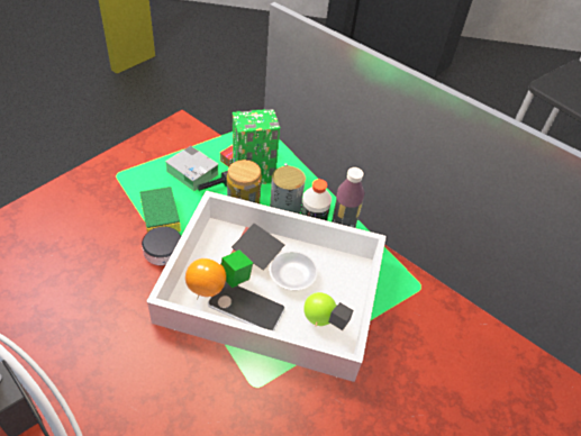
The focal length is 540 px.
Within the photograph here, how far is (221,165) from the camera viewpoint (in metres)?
1.359

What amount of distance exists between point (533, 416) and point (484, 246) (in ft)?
1.991

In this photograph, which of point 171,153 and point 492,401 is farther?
point 171,153

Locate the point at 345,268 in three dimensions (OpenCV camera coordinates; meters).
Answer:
(0.118, 0.107, 1.171)

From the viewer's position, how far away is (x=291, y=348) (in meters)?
0.976

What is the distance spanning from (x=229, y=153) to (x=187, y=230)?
30.7cm

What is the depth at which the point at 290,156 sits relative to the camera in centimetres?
140.2

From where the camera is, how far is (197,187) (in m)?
1.276

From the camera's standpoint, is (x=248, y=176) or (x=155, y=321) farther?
(x=248, y=176)

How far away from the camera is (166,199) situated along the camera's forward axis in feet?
3.988

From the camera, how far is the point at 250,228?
3.842 feet

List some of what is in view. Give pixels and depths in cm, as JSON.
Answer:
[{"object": "sponge", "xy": [160, 208], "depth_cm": 119.6}, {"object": "box", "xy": [256, 139], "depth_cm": 121.3}, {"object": "cube", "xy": [236, 268], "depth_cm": 104.8}, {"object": "jar", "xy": [244, 181], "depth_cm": 117.4}]

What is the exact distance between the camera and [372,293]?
1.044m

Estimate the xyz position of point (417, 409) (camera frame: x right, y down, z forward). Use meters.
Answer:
(0.226, 0.341, 0.978)

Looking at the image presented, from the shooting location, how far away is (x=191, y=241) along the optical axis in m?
1.135

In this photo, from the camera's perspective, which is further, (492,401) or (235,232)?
(235,232)

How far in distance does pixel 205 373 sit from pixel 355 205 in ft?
1.486

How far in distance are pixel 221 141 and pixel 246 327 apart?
0.609 m
